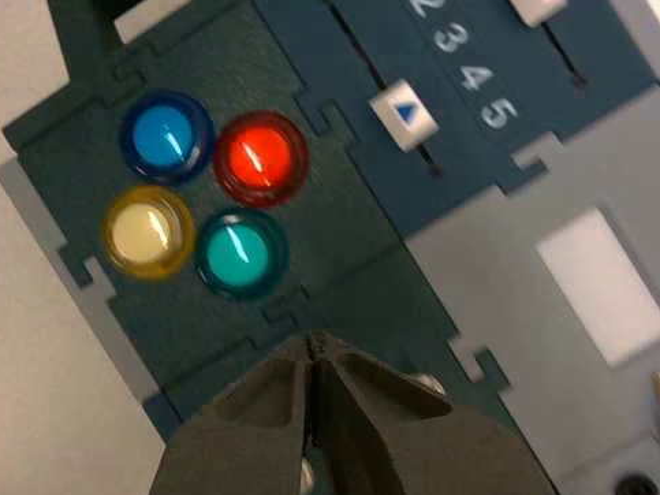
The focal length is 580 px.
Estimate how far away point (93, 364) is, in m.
0.30
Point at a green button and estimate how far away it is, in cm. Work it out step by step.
Position in the image: (237, 248)
Endpoints: (223, 227), (252, 283)
Span in the image = sqrt((252 - 223)**2 + (283 - 227)**2) = 63 px
Actual span ~ 2.1 cm
Depth = focal length * actual span / span in the image = 580 * 2.1 / 63 = 19.3 cm
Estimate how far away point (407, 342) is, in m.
0.20
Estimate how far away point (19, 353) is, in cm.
30.0
